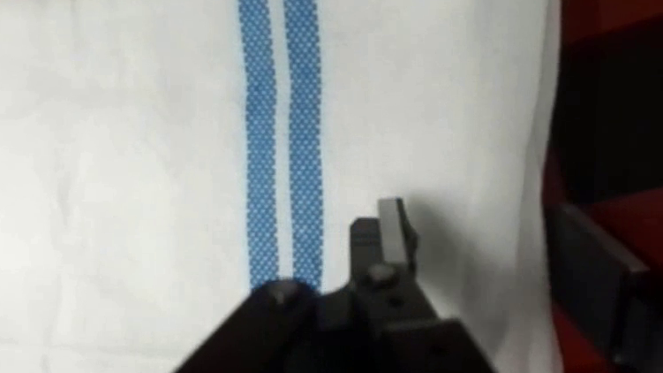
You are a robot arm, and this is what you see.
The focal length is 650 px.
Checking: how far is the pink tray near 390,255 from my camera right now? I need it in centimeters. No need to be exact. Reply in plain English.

I don't see the pink tray anywhere in the frame.

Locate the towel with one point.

142,142

